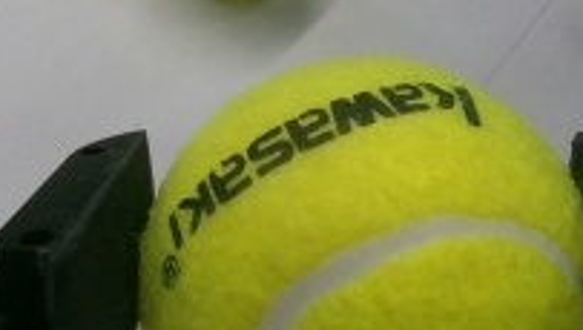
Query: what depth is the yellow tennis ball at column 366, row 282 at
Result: Maybe 6 cm.
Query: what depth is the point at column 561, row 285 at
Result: Maybe 6 cm.
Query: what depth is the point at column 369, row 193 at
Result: Maybe 6 cm.
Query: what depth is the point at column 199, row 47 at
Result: Maybe 24 cm.
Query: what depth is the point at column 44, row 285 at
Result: Maybe 7 cm.
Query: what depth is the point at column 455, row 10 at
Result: Maybe 28 cm.
